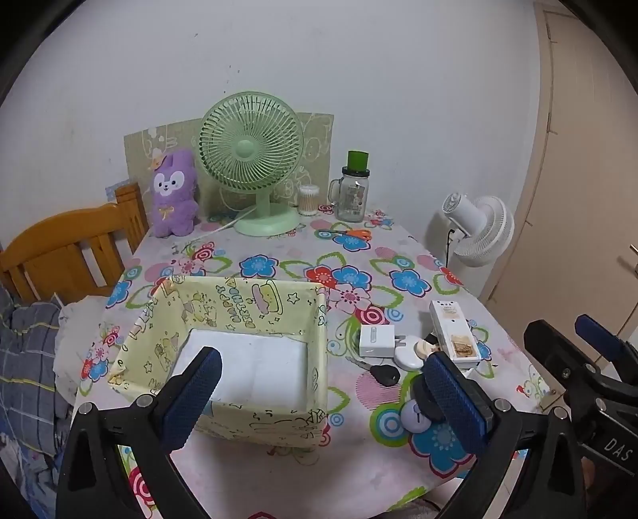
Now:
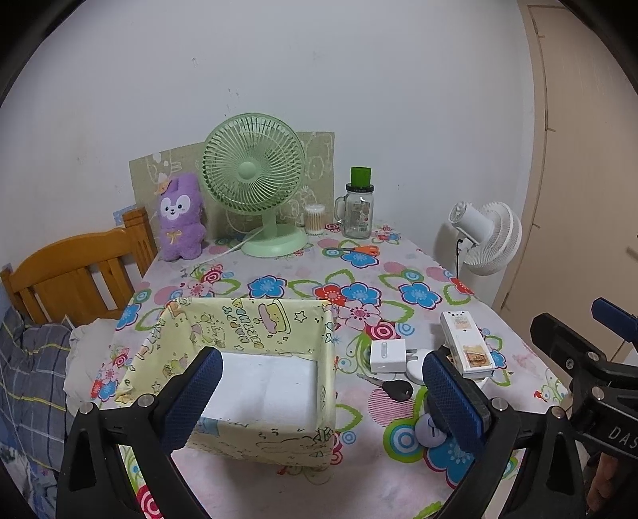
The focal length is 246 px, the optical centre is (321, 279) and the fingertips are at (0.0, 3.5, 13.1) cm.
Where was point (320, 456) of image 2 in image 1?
[310, 437]
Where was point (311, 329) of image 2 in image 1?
[303, 311]
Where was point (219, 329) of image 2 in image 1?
[211, 308]
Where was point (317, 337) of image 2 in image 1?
[308, 319]
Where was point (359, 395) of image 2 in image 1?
[347, 378]
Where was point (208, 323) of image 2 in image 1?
[201, 302]
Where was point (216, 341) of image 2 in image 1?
[208, 320]
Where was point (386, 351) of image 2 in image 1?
[375, 335]
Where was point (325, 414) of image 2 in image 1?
[318, 397]
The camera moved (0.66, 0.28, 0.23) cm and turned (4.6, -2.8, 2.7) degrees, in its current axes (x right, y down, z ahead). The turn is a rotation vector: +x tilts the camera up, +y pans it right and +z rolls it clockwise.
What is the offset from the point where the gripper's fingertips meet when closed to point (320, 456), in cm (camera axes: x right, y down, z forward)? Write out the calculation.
In image 1: (310, 437)
Lens distortion: too large to triangulate
Depth ≈ 16.5 cm
Right of the camera ≈ -0.1 cm
Down from the camera ≈ 14.7 cm
From the fingertips = (right, down, depth) − fingertips = (-0.1, 14.7, 16.5) − (0.0, 3.5, 13.1) = (-0.1, 11.2, 3.4) cm
Would the fingertips close on that exact spot? no
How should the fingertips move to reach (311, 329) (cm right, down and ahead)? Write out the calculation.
In image 1: (303, 311)
Lens distortion: small
With the camera's turn undone = (303, 311) rotated by (-4.6, 2.8, -2.7) degrees = (317, 332)
Parallax in x = 317 − 311 = 6 px, too small to triangulate
Depth ≈ 27.9 cm
Right of the camera ≈ -1.2 cm
Down from the camera ≈ 5.9 cm
From the fingertips = (right, down, depth) − fingertips = (-1.2, 5.9, 27.9) − (0.0, 3.5, 13.1) = (-1.2, 2.4, 14.8) cm
Would the fingertips close on that exact spot? no
